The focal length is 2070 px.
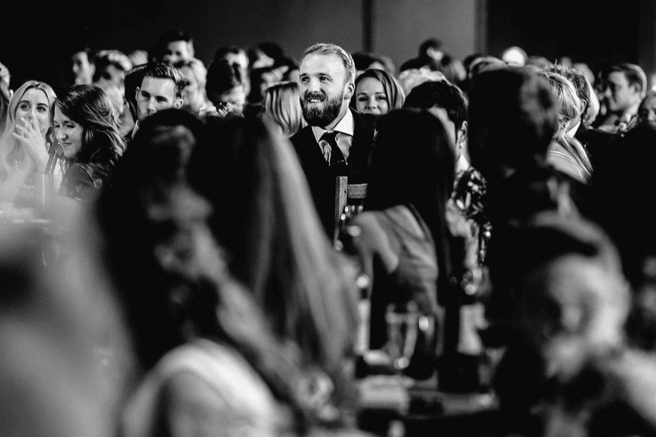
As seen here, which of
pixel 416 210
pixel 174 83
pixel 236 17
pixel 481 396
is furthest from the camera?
pixel 236 17

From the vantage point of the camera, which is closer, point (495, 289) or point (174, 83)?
point (495, 289)

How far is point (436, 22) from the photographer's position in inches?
876

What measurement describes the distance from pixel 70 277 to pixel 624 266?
1.35m

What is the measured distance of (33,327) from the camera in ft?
15.4

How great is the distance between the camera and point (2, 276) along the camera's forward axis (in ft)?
16.4

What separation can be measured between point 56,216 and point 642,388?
157 inches

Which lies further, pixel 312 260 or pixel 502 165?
pixel 502 165

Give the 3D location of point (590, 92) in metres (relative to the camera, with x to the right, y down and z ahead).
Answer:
(1.52, -0.73, 12.01)

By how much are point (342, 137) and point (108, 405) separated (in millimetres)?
5984

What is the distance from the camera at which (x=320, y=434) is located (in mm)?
4381

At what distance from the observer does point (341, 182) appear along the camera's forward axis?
28.3ft

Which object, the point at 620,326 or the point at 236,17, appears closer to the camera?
the point at 620,326

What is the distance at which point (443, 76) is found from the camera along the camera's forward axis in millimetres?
13287

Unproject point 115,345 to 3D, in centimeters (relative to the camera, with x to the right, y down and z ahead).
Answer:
(-44, 27, 430)

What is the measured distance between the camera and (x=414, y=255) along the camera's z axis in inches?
242

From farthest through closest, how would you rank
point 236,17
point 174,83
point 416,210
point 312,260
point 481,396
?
point 236,17, point 174,83, point 416,210, point 481,396, point 312,260

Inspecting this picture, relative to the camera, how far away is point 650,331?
4.86 metres

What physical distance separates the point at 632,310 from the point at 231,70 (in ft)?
26.2

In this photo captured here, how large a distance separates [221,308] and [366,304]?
178 centimetres

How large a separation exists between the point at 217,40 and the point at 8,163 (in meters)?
10.5

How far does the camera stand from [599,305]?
4366 mm

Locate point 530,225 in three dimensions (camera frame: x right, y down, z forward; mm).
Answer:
(485, 18, 4967)
